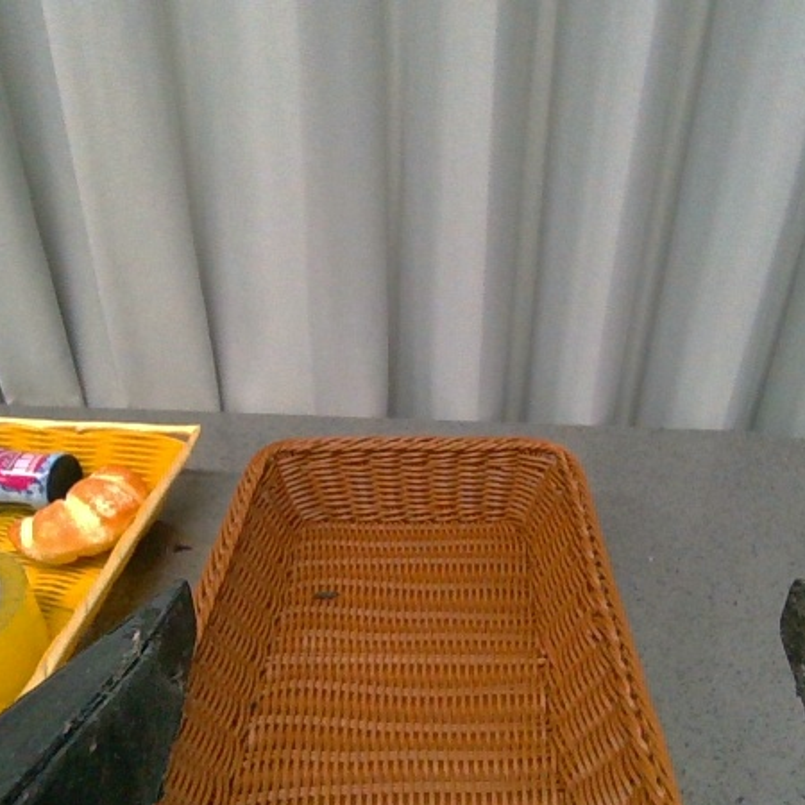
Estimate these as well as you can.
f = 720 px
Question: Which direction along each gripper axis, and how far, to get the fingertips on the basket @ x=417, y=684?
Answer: 0.8 centimetres left, 26.3 centimetres down, 21.3 centimetres forward

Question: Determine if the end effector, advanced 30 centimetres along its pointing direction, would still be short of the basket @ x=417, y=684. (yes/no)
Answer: no

